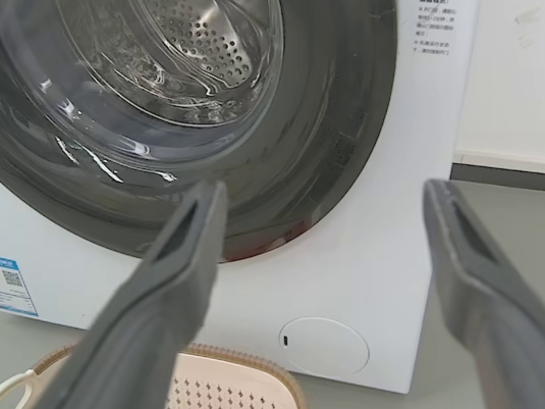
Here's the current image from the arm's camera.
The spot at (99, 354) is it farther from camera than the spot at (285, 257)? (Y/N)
N
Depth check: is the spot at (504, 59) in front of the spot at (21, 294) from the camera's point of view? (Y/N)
N
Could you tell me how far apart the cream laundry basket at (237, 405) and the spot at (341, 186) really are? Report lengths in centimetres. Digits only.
30.1
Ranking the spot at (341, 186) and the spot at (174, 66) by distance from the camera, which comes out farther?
spot at (174, 66)
